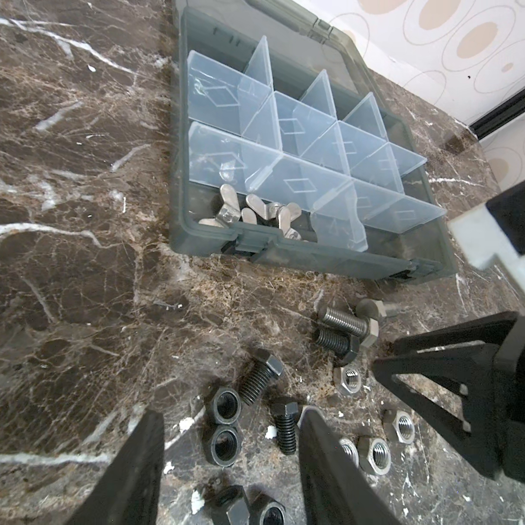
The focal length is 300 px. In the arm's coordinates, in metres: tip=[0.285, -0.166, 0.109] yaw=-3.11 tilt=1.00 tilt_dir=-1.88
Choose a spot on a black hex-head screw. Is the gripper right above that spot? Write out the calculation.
Black hex-head screw: pixel (266, 370)
Spot straight below the gripper: (152, 420)
Gap right in the picture ≈ 0.071 m
Gap up in the picture ≈ 0.028 m
Picture right, in the arm's axes = (cos(yaw), sin(yaw)) = (cos(-3.11), sin(-3.11)) = (-1.000, -0.032)
Picture up, in the arm's axes = (-sin(yaw), cos(yaw)) = (0.032, -1.000)
Move = gap right * picture right + gap up * picture up = 0.071 * (-1.000, -0.032) + 0.028 * (0.032, -1.000) = (-0.070, -0.030) m
Target = tip + move = (0.285, -0.166) + (-0.070, -0.030) = (0.215, -0.196) m
Distance to move = sqrt((-0.070)^2 + (-0.030)^2) = 0.076 m
Lined up (within 0.02 m)? 0.076 >= 0.02, so no
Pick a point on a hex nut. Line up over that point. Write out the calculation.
Hex nut: pixel (397, 423)
Spot straight below the gripper: (152, 420)
Gap right in the picture ≈ 0.203 m
Gap up in the picture ≈ -0.005 m
Picture right, in the arm's axes = (cos(yaw), sin(yaw)) = (cos(-3.11), sin(-3.11)) = (-1.000, -0.032)
Picture up, in the arm's axes = (-sin(yaw), cos(yaw)) = (0.032, -1.000)
Move = gap right * picture right + gap up * picture up = 0.203 * (-1.000, -0.032) + (-0.005) * (0.032, -1.000) = (-0.203, -0.001) m
Target = tip + move = (0.285, -0.166) + (-0.203, -0.001) = (0.082, -0.167) m
Distance to move = sqrt((-0.203)^2 + (-0.001)^2) = 0.203 m
Lined up before the move (within 0.02 m)? 0.203 >= 0.02, so no
